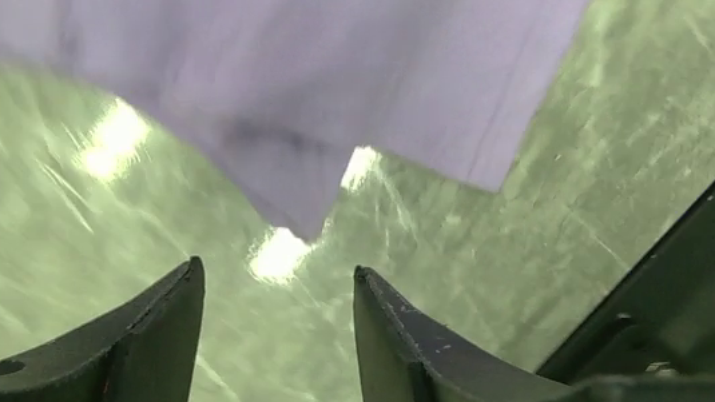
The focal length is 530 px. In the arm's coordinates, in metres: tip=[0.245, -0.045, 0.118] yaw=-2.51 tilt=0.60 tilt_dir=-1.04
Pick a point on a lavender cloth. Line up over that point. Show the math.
Lavender cloth: pixel (293, 30)
Going straight down, the gripper lands at: (273, 185)
Error right in the image ≈ 0.009 m
Error up in the image ≈ 0.073 m
Image right, in the arm's axes = (cos(yaw), sin(yaw)) = (cos(-2.51), sin(-2.51)) = (-0.807, -0.590)
Image up, in the arm's axes = (-sin(yaw), cos(yaw)) = (0.590, -0.807)
Move = error right * image right + error up * image up = 0.009 * (-0.807, -0.590) + 0.073 * (0.590, -0.807) = (0.036, -0.064) m
New position = tip + move = (0.245, -0.045) + (0.036, -0.064) = (0.281, -0.109) m
Distance to move = sqrt(0.036^2 + (-0.064)^2) = 0.073 m
Lined up to begin with (within 0.02 m)? 0.073 >= 0.02, so no
